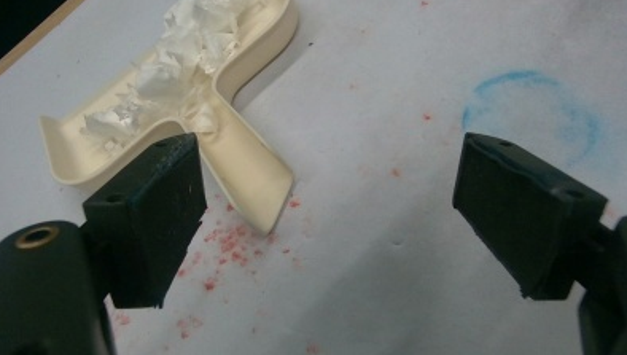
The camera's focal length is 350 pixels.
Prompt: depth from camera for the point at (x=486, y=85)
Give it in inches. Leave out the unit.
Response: 5.8

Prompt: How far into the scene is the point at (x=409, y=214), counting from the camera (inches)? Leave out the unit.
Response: 5.3

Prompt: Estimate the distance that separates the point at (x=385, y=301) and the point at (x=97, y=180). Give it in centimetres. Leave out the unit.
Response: 16.7

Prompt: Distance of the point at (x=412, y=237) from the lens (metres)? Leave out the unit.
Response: 0.131

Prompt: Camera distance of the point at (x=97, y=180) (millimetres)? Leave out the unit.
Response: 192

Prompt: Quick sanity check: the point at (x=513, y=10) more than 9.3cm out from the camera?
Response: yes

